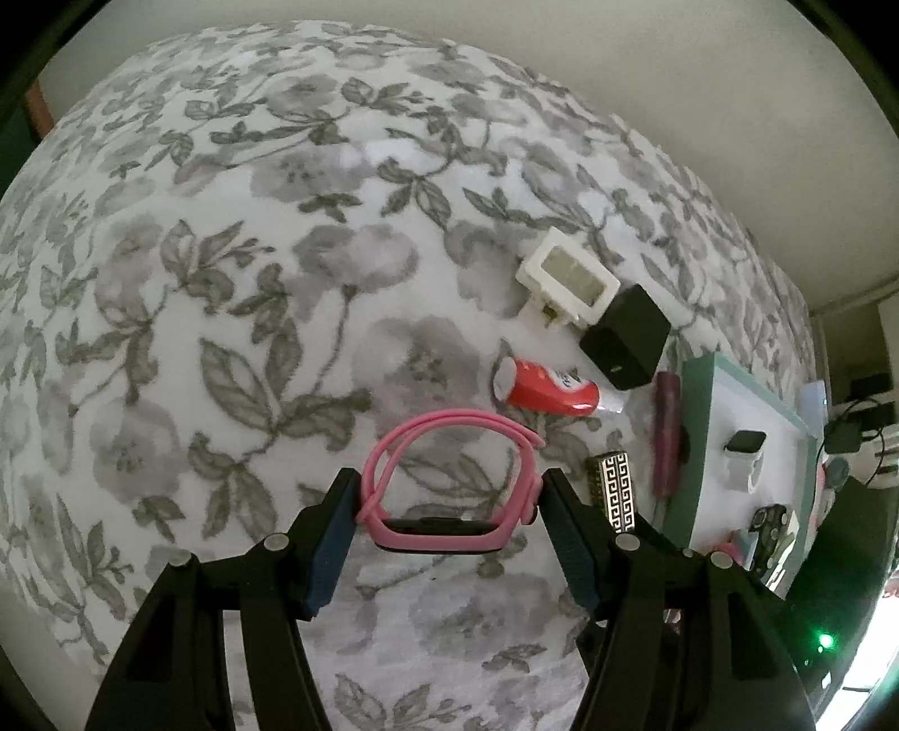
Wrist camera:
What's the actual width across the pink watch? 62 millimetres
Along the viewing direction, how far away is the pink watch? 105 millimetres
